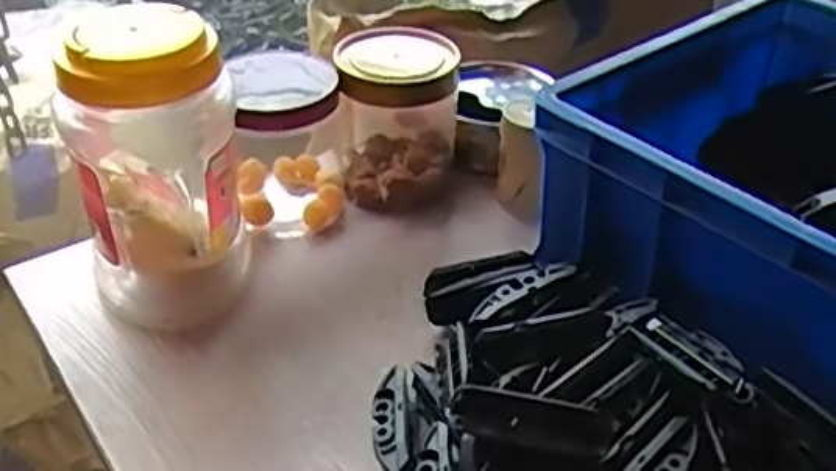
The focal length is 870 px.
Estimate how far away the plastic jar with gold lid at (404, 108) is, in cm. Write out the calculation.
Opposite edges: (396, 26), (396, 212)
Real size ≈ 13.4 cm
Size in pixels = 212 − 26 = 186 px
Depth = focal length × real size ÷ size in pixels = 870 × 13.4 ÷ 186 = 62.7 cm
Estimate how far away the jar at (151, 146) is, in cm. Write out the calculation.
Opposite edges: (114, 6), (195, 325)
Real size ≈ 19.7 cm
Size in pixels = √((195 − 114)² + (325 − 6)²) = 329 px
Depth = focal length × real size ÷ size in pixels = 870 × 19.7 ÷ 329 = 52.1 cm
